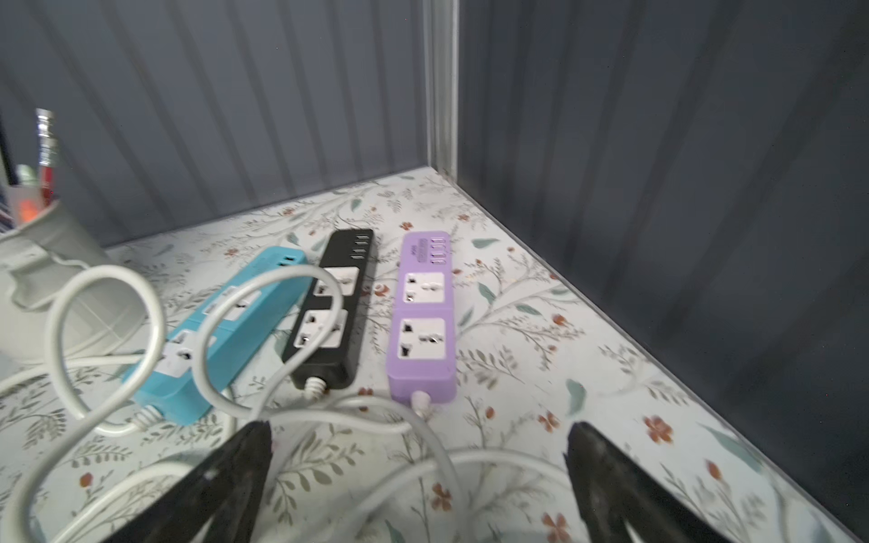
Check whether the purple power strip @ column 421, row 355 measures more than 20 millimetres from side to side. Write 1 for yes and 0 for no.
1
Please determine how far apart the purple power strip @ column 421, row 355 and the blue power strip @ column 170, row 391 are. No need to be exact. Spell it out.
one hundred sixty-two millimetres
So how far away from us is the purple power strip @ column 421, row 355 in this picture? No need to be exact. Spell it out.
two hundred twelve millimetres
